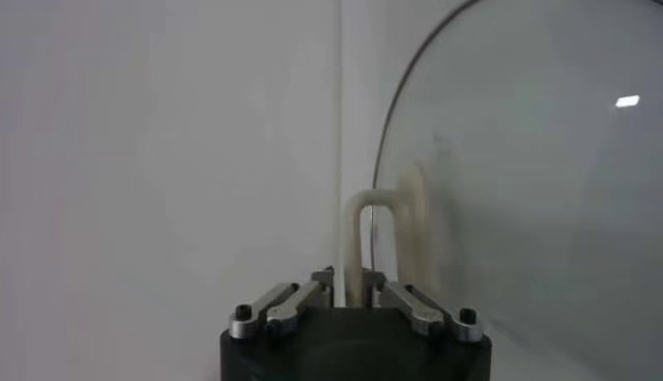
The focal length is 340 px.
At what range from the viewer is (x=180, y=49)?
42.1cm

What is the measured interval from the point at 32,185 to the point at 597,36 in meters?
0.543

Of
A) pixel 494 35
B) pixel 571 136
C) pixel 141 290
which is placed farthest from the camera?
pixel 141 290

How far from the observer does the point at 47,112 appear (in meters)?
0.402

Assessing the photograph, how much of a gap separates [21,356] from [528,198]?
1.939 feet

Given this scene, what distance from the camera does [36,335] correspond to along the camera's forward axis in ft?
1.403

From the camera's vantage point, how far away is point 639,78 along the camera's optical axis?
4.16 inches

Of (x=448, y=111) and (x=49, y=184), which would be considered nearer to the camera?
(x=448, y=111)

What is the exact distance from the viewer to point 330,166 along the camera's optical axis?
0.469 meters

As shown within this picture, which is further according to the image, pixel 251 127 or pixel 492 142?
pixel 251 127

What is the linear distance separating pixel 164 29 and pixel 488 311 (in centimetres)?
45.7

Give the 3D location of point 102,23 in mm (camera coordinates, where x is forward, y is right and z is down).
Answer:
(403, -276, -201)

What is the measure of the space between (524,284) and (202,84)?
414 mm

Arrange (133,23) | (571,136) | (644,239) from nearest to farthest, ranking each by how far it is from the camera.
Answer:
(644,239)
(571,136)
(133,23)

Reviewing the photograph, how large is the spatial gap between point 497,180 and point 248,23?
1.266ft

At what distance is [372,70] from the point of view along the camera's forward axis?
0.336 metres

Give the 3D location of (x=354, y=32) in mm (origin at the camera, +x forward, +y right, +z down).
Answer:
(384, 24, -180)

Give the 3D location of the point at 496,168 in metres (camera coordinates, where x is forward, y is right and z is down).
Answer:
(0.167, 0.081, -0.012)

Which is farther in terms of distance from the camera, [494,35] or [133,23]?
[133,23]

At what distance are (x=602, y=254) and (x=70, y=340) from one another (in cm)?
56.3

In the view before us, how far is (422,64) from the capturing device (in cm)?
23.3

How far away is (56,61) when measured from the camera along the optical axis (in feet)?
1.308

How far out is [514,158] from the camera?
15.6 cm
